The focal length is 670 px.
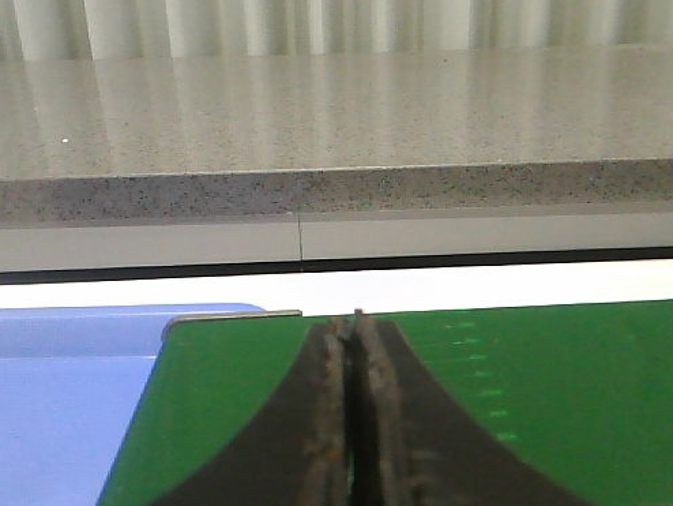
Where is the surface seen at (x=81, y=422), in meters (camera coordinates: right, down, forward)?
(-0.152, 0.100, 0.411)

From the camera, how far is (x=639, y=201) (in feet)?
1.820

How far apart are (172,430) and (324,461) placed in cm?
24.9

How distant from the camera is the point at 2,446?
0.394 meters

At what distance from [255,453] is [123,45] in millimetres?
1062

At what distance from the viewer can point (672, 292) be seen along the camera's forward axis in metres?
0.508

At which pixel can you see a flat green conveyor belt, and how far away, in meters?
(593, 393), 0.315 meters

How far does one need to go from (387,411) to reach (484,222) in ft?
1.647

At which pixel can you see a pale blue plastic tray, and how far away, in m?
(7, 420), 0.415 m

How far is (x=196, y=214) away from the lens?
0.555 meters

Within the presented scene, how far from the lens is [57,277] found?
23.03 inches

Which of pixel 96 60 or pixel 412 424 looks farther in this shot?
pixel 96 60

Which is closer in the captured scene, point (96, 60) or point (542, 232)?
point (542, 232)

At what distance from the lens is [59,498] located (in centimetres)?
35.9

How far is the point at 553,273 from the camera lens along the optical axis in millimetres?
544

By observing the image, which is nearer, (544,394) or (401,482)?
(401,482)

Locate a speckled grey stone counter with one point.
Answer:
[348,120]

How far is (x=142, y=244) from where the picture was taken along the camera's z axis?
571 mm

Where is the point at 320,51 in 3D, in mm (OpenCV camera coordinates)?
(-25, -315, 1027)

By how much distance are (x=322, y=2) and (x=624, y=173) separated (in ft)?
2.007
